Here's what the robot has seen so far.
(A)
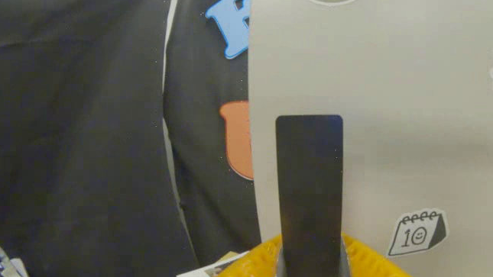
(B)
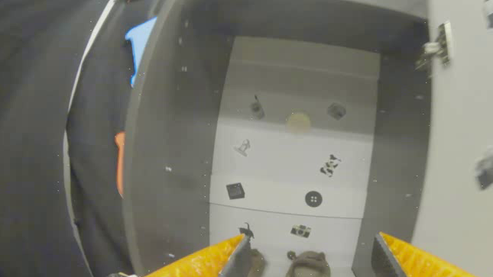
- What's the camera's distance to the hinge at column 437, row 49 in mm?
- 233 millimetres
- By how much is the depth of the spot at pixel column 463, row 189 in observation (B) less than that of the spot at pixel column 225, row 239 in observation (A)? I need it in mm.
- 858 millimetres
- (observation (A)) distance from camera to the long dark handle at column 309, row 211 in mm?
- 129 millimetres
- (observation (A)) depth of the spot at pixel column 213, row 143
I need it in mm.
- 981 millimetres
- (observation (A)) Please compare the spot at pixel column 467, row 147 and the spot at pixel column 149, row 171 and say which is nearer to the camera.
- the spot at pixel column 467, row 147
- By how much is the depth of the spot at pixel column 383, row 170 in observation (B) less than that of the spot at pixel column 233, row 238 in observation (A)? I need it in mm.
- 592 millimetres
